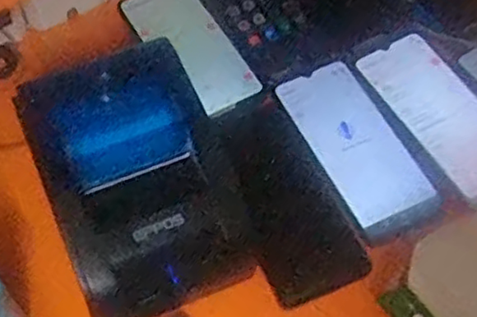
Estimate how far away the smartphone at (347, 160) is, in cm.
50.9
